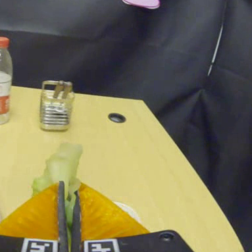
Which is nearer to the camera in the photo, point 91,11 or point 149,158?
point 149,158

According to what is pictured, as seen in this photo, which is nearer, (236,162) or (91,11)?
(91,11)

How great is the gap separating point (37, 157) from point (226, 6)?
40.37 inches

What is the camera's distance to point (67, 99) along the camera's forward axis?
0.478 m

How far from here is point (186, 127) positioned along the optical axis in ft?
3.644

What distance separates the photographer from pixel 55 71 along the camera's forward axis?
786 mm

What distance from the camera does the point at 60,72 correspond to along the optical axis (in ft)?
2.615

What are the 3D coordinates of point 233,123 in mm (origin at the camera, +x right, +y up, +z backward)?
(468, -13, -833)

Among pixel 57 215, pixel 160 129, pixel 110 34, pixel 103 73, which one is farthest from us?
pixel 103 73

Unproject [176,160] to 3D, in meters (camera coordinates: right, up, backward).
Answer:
(0.134, -0.104, -0.535)

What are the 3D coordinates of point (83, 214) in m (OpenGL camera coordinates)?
(-0.019, -0.057, -0.105)

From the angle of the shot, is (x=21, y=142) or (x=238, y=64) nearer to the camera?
(x=21, y=142)

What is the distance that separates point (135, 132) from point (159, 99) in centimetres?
46.6

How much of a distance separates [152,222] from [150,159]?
0.660ft

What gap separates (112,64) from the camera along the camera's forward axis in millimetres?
861

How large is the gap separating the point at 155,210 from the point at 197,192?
12.4 cm

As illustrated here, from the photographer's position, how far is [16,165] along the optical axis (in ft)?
1.234

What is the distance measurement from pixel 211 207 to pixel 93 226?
40.4cm

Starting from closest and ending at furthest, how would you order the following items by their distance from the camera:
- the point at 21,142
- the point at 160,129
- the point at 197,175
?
the point at 21,142 → the point at 197,175 → the point at 160,129

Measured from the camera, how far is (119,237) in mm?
79

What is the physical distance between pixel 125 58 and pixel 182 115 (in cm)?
45.8

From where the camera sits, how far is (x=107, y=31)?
760mm

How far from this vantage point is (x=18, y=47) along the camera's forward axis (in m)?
0.663
